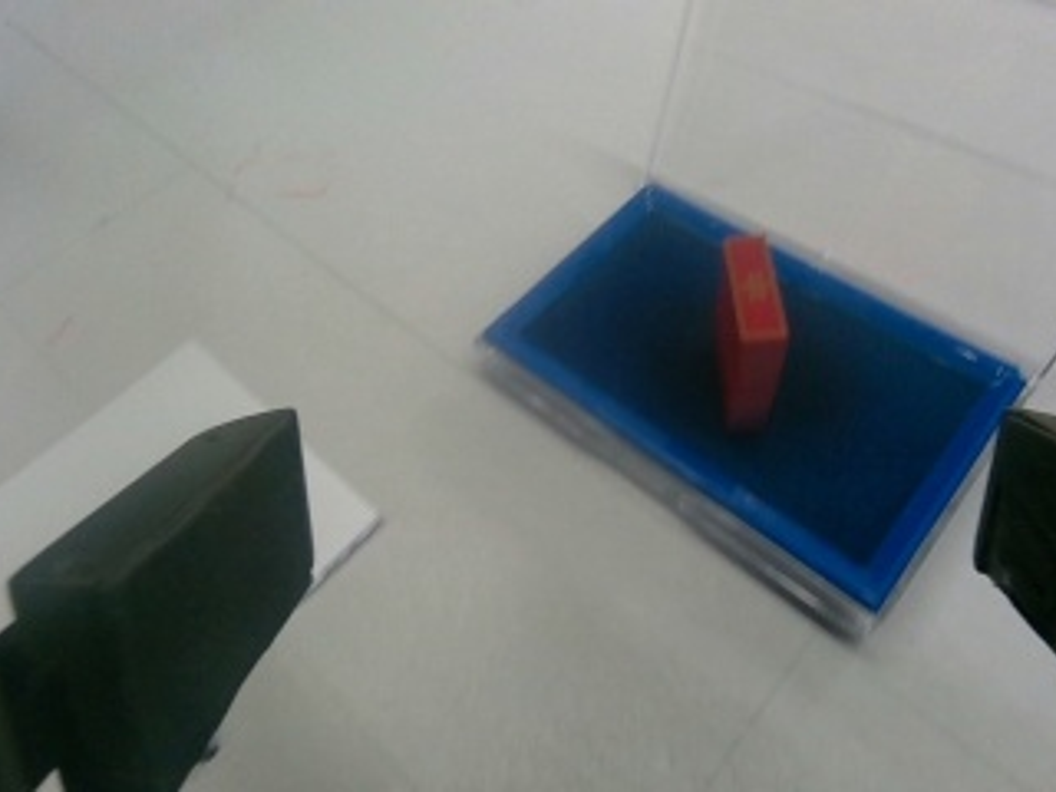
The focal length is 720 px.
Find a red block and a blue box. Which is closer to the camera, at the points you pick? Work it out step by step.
Red block: at (747, 331), depth ≈ 16.1 cm
Blue box: at (671, 480), depth ≈ 19.4 cm
Compare the depths: 16.1 < 19.4
Closer: red block
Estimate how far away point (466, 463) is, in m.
0.216
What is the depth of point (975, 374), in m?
0.198
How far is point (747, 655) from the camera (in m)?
0.179
